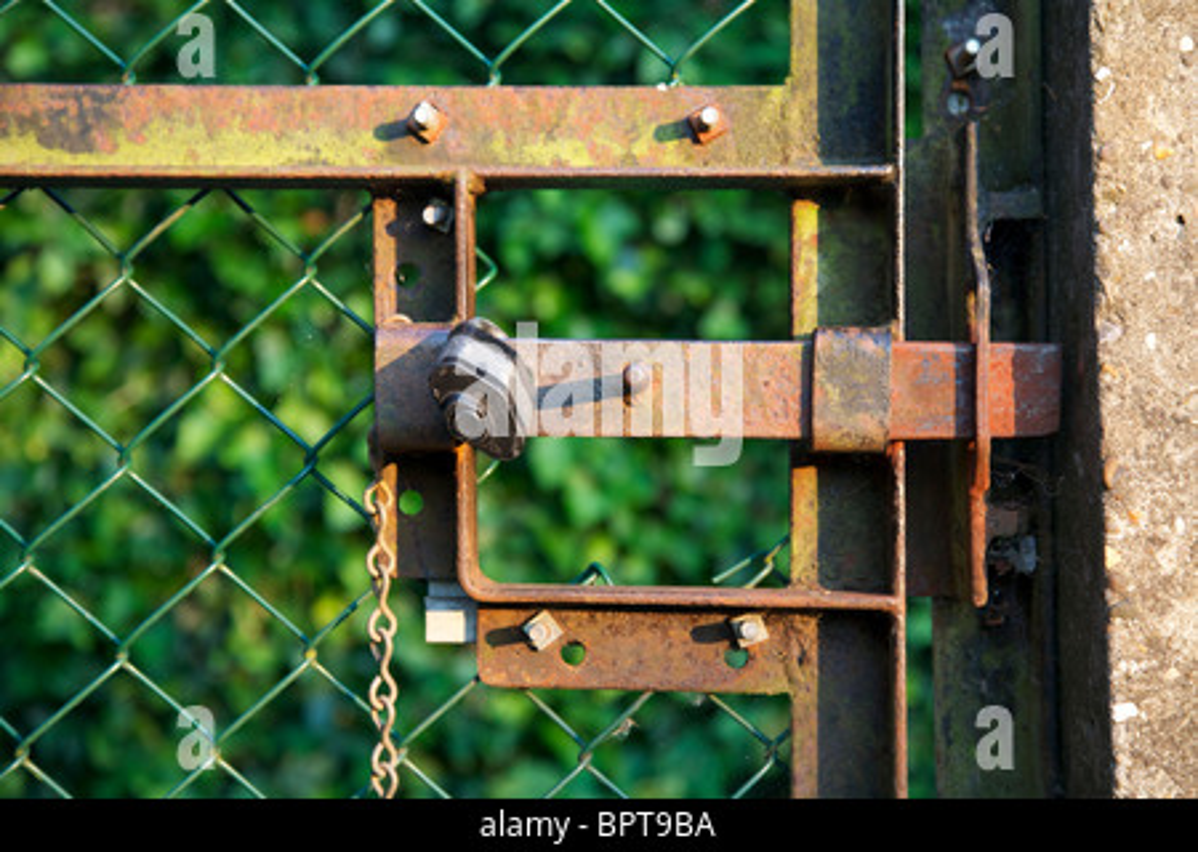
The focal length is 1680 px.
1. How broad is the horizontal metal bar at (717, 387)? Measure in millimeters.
34mm.
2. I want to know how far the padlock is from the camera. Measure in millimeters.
605mm.
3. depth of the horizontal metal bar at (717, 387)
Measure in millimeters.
633mm.
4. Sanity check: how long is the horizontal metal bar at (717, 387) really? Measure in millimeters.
257mm.
